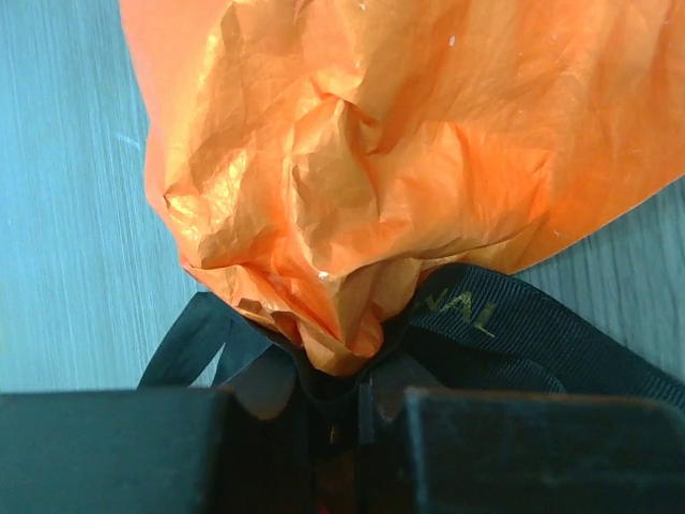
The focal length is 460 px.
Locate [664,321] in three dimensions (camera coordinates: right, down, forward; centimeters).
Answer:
(7.1, 1.4, 10.1)

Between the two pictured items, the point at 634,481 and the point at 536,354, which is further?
the point at 536,354

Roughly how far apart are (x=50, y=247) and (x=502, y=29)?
349 millimetres

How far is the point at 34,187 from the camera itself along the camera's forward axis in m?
0.344

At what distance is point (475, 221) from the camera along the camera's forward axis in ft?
0.282

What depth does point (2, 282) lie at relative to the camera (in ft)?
1.355

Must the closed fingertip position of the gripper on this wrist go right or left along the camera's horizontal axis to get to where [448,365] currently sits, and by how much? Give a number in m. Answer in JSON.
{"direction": "right", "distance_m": 0.031}

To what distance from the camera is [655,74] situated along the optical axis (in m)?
0.081

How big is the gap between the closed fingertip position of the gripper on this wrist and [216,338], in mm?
71

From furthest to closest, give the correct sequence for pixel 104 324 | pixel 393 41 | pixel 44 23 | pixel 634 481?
1. pixel 44 23
2. pixel 104 324
3. pixel 393 41
4. pixel 634 481

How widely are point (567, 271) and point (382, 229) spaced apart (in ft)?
0.191

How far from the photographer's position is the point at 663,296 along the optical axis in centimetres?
10.1

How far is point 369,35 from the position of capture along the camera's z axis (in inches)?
2.85

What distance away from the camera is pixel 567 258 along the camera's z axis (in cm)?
11.3

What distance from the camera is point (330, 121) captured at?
0.249 ft

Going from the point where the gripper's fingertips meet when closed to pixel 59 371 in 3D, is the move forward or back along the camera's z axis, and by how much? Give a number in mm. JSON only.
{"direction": "forward", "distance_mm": 191}

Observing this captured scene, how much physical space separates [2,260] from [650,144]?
484mm

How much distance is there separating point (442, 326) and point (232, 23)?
0.286 feet

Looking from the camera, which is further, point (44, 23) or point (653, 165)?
point (44, 23)

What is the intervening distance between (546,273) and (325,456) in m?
0.069

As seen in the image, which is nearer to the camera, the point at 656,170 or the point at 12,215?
the point at 656,170

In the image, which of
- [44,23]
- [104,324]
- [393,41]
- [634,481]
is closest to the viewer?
[634,481]

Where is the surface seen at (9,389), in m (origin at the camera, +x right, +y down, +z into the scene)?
(-0.309, 0.123, 0.425)

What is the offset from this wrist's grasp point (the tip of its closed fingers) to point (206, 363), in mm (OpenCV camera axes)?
(-57, 28, 53)

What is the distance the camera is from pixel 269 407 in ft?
0.223

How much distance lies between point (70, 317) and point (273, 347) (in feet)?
0.914

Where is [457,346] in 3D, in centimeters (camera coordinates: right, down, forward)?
(3.1, 2.4, 12.4)
